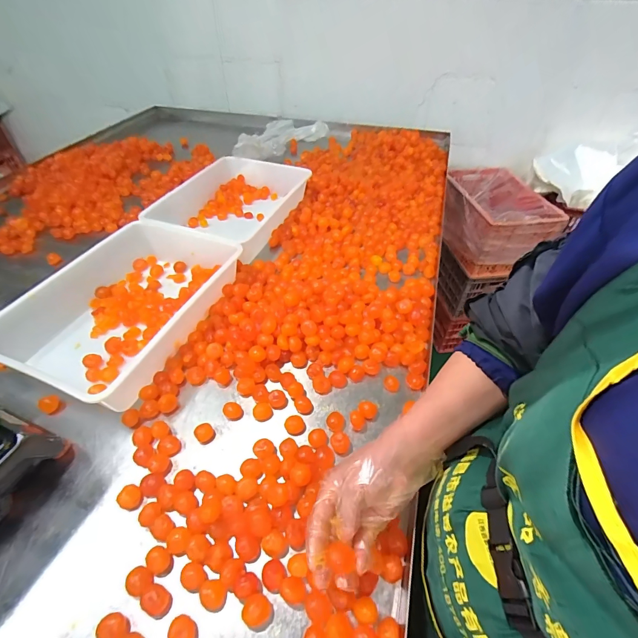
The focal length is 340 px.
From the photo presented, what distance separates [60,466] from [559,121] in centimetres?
189.7

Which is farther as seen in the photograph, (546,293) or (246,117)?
(246,117)

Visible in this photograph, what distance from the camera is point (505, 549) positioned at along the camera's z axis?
11.34 inches

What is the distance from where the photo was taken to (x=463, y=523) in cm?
32.4

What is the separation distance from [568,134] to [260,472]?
171.4 cm

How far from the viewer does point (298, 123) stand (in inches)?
54.61

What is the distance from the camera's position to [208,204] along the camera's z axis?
3.295 feet

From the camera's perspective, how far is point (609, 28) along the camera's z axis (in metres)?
1.134

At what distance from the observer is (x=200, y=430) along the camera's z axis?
537mm

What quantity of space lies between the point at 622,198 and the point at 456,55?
1.447m

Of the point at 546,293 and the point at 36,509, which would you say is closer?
the point at 546,293

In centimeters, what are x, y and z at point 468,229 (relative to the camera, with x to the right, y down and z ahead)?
(56.3, -33.5, 127.5)

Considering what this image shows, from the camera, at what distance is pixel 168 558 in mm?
427

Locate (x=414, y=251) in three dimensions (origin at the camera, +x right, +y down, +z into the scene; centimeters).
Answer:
(25.0, -17.7, 89.0)

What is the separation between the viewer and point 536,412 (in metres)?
0.244

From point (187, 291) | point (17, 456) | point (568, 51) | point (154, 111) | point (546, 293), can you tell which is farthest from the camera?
point (154, 111)

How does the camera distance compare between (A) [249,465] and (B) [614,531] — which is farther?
(A) [249,465]

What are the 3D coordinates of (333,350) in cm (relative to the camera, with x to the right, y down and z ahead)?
(2.8, 5.9, 63.7)

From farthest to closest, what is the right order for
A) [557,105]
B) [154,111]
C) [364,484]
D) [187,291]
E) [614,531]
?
[154,111]
[557,105]
[187,291]
[364,484]
[614,531]

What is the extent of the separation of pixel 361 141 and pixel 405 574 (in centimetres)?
142.1

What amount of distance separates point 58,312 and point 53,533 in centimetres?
41.1

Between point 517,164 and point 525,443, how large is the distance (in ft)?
5.462

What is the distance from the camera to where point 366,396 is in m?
0.606
